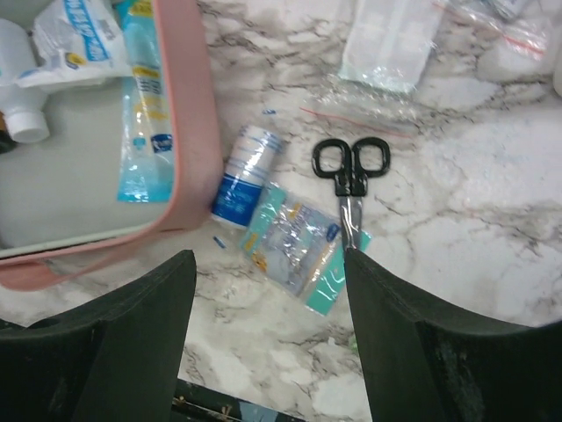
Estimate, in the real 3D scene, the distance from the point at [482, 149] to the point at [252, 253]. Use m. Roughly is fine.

Around 0.20 meters.

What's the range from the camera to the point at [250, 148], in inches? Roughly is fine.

Roughly 11 inches.

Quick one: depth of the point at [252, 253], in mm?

The point at [252, 253] sits about 279 millimeters away.

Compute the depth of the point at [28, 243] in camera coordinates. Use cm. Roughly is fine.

It's about 34 centimeters away.

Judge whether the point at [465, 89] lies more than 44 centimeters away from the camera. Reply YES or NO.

NO

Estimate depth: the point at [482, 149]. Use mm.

It's about 265 millimeters away.

